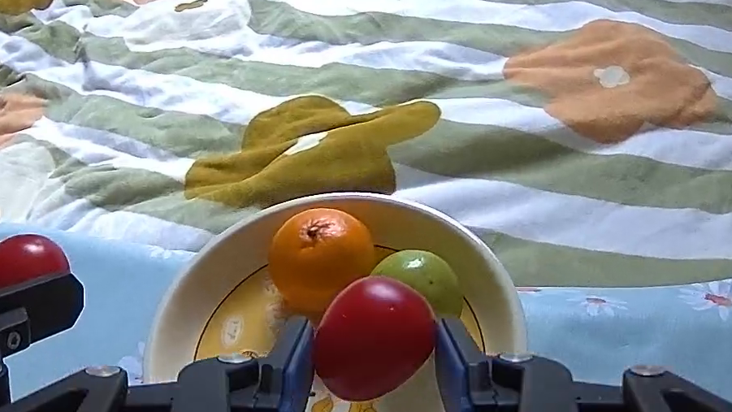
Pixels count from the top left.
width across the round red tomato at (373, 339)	3cm
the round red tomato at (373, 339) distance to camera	14cm
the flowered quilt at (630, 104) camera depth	71cm
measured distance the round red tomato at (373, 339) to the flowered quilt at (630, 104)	67cm
